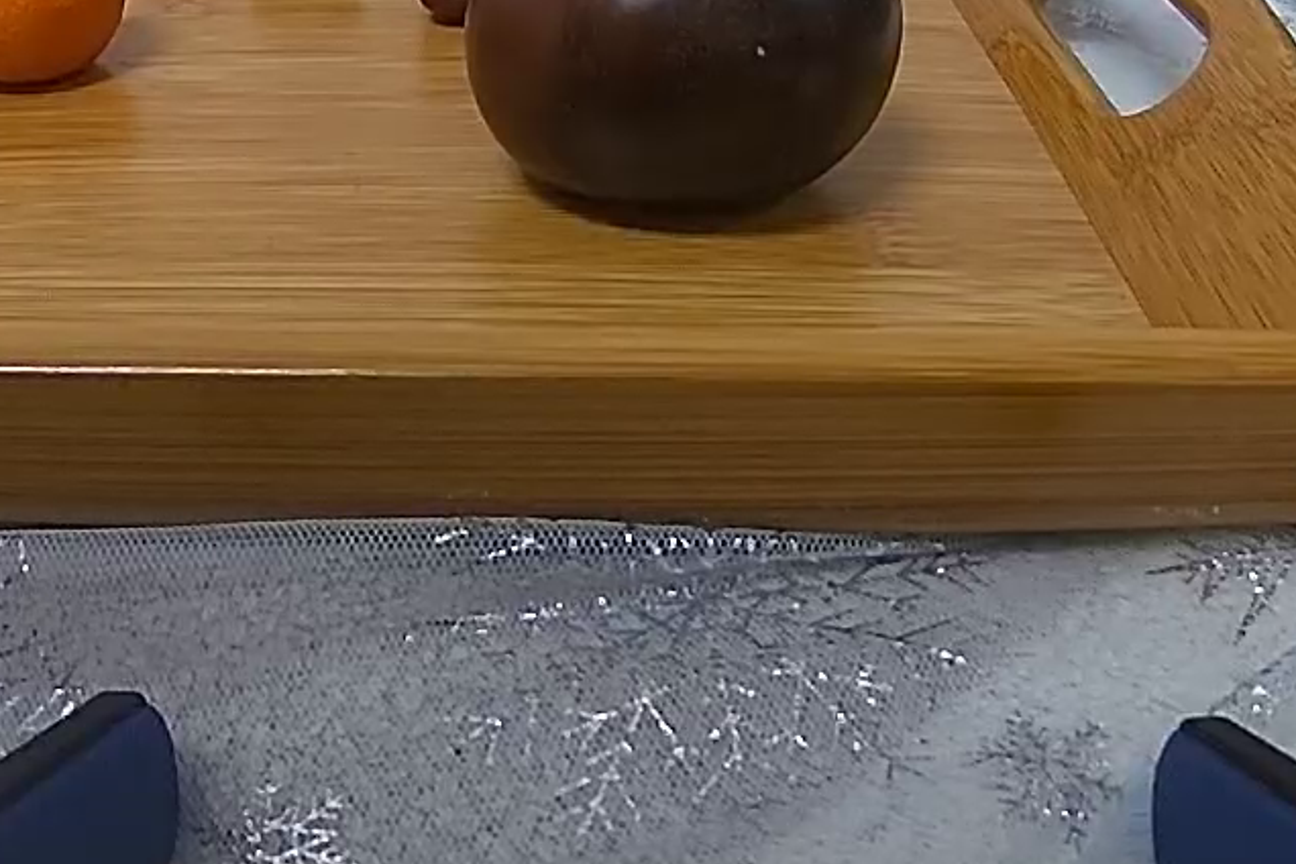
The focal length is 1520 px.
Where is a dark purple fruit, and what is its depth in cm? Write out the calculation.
Location: (667, 35)
Edge pixels: (467, 41), (899, 41)
Size in the image = 899 - 467 = 432 px
Actual size ≈ 6.3 cm
Depth = focal length · actual size / size in the image = 1520 · 6.3 / 432 = 22.2 cm
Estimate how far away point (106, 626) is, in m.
0.159
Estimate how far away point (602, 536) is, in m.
0.170
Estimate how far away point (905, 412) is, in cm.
16.4
